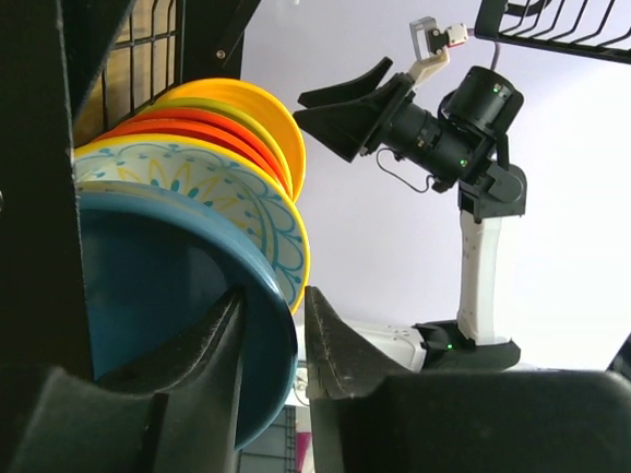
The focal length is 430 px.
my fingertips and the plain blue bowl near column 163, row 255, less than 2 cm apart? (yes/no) no
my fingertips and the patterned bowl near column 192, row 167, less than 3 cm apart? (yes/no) no
